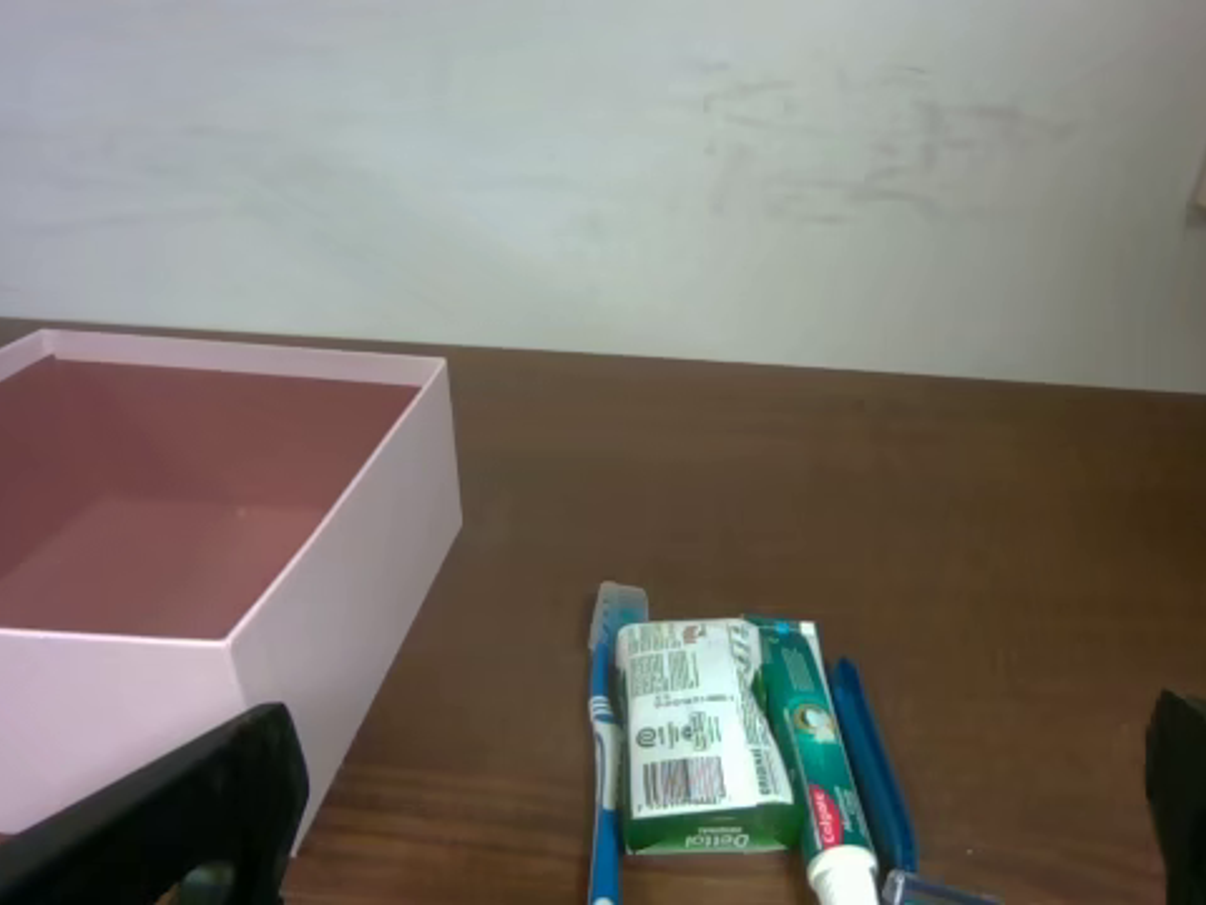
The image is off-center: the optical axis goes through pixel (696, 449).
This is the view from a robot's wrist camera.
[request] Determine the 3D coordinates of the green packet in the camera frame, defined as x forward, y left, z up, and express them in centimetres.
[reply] (25.1, -0.3, -10.9)
